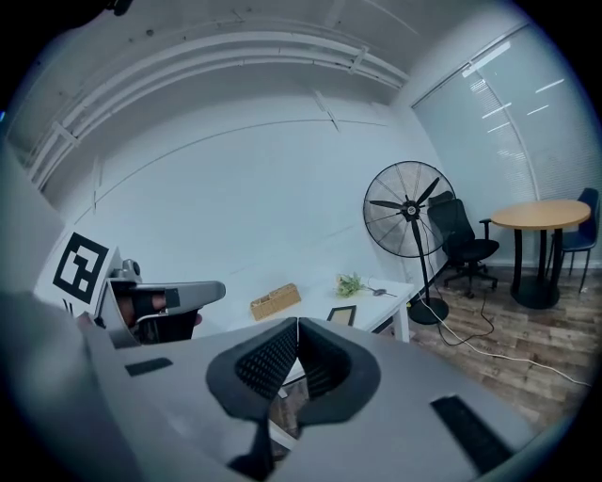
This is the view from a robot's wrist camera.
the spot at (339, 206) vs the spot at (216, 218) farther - The spot at (339, 206)
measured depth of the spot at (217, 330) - 0.79 meters
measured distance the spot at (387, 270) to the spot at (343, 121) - 1.54 meters
